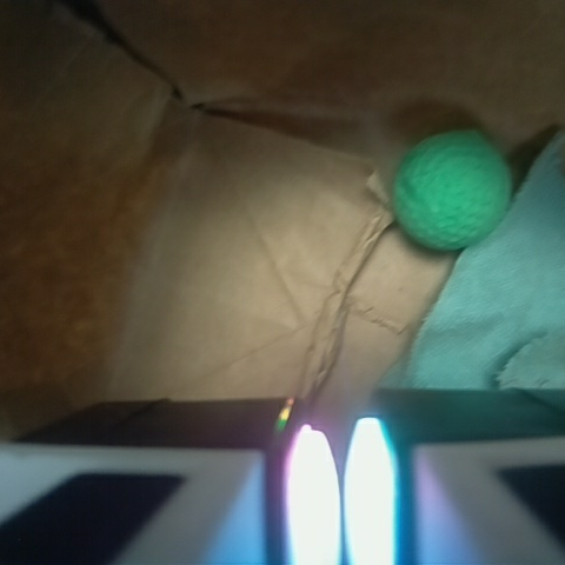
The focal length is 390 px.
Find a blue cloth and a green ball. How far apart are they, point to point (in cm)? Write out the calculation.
Blue cloth: pixel (559, 300), depth ≈ 14.0 cm
Green ball: pixel (452, 190), depth ≈ 12.0 cm
Difference in the image plane ≈ 5.9 cm
Depth difference = 14.0 − 12.0 = 2.0 cm
Distance = √(difference in the image plane² + depth difference²) = √(5.9² + 2.0²) = 6.2 cm
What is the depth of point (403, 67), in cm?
12.6
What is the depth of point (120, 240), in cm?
17.5
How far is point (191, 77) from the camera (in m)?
0.149
